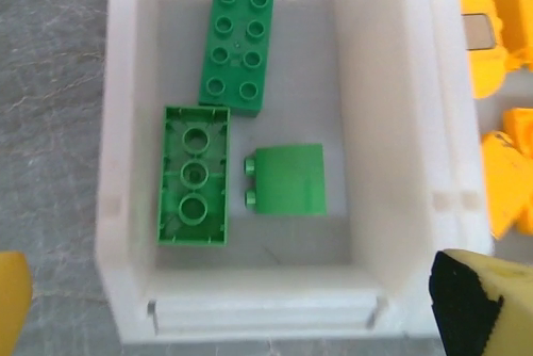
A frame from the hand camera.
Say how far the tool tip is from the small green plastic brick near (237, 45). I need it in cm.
Around 13.5 cm, I'd say.

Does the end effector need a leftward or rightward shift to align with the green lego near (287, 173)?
For the green lego near (287, 173), it's right.

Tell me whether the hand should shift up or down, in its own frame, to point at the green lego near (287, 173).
Move down.

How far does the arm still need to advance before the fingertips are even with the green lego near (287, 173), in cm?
Still 9.6 cm.

